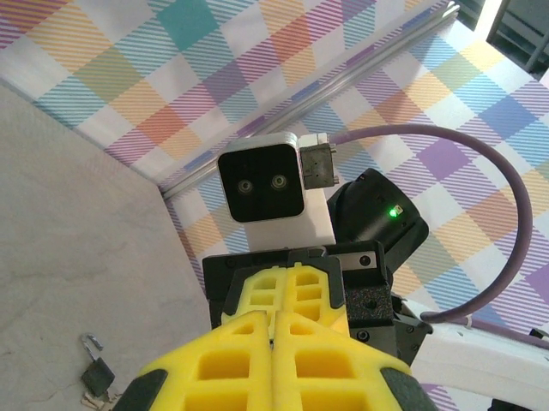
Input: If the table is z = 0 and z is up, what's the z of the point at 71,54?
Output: Its height is 0.10 m.
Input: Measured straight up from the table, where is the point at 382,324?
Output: It's 0.28 m up.
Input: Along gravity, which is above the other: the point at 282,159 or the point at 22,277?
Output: The point at 282,159 is higher.
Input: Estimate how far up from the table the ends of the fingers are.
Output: The drop is 0.25 m.
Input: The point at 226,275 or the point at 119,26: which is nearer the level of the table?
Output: It's the point at 119,26.
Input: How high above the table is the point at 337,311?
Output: It's 0.27 m up.
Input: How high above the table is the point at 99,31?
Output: Its height is 0.16 m.
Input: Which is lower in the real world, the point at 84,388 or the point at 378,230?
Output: It's the point at 84,388.
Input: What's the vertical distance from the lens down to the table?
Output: The camera is at 0.27 m.
